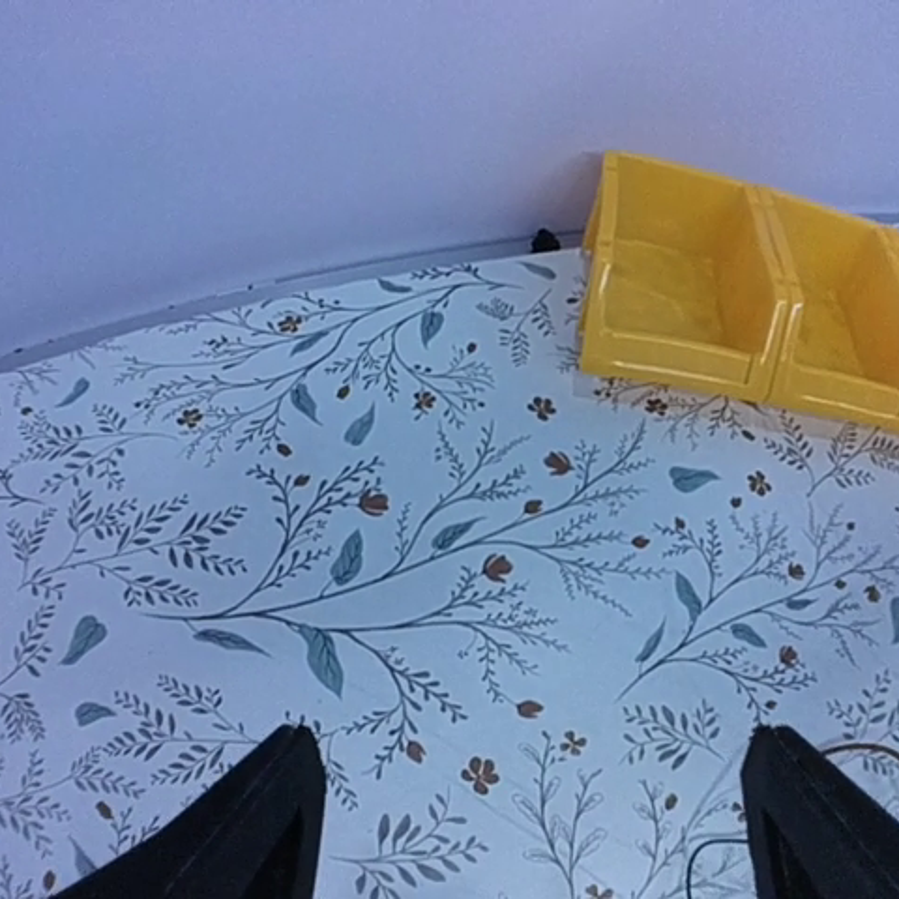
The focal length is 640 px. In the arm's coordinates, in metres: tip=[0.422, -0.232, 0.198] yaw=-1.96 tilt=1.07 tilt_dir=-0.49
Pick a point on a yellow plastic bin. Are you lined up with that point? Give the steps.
Yellow plastic bin: at (684, 309)
Going straight down, the gripper lands at: (459, 809)
Error right in the picture ≈ 0.145 m
Error up in the picture ≈ 0.327 m
Picture right, in the arm's axes = (cos(yaw), sin(yaw)) = (cos(-1.96), sin(-1.96)) = (-0.379, -0.925)
Picture up, in the arm's axes = (-sin(yaw), cos(yaw)) = (0.925, -0.379)
Move = error right · picture right + error up · picture up = 0.145 · (-0.379, -0.925) + 0.327 · (0.925, -0.379) = (0.248, -0.258) m
New position = tip + move = (0.422, -0.232) + (0.248, -0.258) = (0.670, -0.490) m
Length of the move = √(0.248² + (-0.258)²) = 0.358 m
Lined up (within 0.02 m)? 0.358 ≥ 0.02, so no
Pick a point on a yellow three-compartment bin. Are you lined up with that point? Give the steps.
Yellow three-compartment bin: at (748, 291)
Going straight down, the gripper lands at: (459, 809)
Error right in the picture ≈ 0.172 m
Error up in the picture ≈ 0.305 m
Picture right, in the arm's axes = (cos(yaw), sin(yaw)) = (cos(-1.96), sin(-1.96)) = (-0.379, -0.925)
Picture up, in the arm's axes = (-sin(yaw), cos(yaw)) = (0.925, -0.379)
Move = error right · picture right + error up · picture up = 0.172 · (-0.379, -0.925) + 0.305 · (0.925, -0.379) = (0.217, -0.275) m
New position = tip + move = (0.422, -0.232) + (0.217, -0.275) = (0.639, -0.507) m
Length of the move = √(0.217² + (-0.275)²) = 0.350 m
Lined up (within 0.02 m)? 0.350 ≥ 0.02, so no
